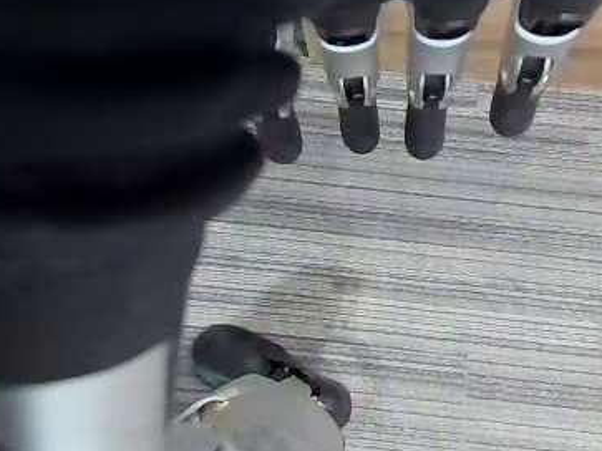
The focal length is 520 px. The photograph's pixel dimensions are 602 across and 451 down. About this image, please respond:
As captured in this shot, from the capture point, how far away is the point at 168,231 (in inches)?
2.84

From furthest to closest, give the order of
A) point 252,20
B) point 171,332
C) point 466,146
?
point 466,146
point 171,332
point 252,20

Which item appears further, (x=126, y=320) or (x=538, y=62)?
(x=538, y=62)

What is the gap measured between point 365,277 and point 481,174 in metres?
0.191

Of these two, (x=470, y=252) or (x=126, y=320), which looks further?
(x=470, y=252)

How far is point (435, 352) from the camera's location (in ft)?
1.846

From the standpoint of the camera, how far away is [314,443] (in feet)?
1.004

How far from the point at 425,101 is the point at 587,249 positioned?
494 mm

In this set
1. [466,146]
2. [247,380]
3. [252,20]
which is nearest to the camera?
[252,20]

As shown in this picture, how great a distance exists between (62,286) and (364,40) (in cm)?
11.1

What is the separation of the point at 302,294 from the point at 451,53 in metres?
0.461

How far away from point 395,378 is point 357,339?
0.192ft

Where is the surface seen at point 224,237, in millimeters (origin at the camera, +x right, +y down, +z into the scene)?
(-87, 15, 617)

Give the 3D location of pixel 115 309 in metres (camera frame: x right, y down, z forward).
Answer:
(-0.025, 0.012, 0.076)

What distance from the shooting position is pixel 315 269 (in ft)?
1.967

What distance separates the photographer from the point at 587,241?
582 mm

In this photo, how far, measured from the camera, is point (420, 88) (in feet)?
0.584

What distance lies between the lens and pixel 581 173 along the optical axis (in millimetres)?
605

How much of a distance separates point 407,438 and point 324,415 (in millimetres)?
214

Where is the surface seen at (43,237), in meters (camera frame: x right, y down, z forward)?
(-0.029, 0.001, 0.064)

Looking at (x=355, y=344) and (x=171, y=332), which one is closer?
(x=171, y=332)

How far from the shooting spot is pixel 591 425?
528 millimetres

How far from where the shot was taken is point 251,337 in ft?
1.868
